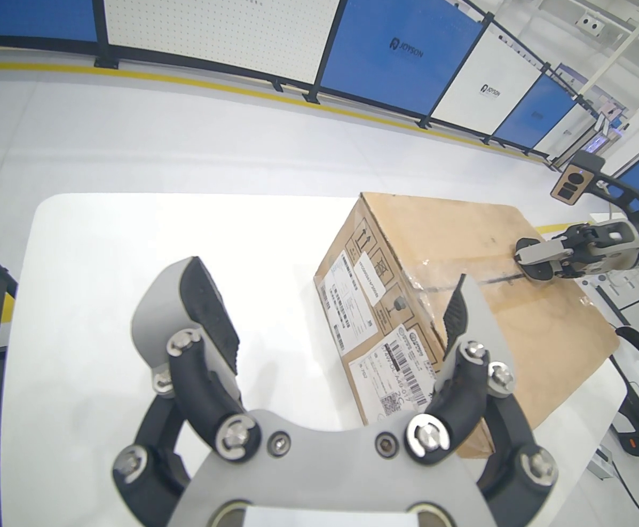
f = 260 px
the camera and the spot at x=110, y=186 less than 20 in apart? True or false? false
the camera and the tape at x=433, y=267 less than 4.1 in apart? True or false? false
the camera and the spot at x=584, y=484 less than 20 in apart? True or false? false
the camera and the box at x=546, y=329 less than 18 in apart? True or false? true
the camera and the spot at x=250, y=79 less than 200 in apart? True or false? true
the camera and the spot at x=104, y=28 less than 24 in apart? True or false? false
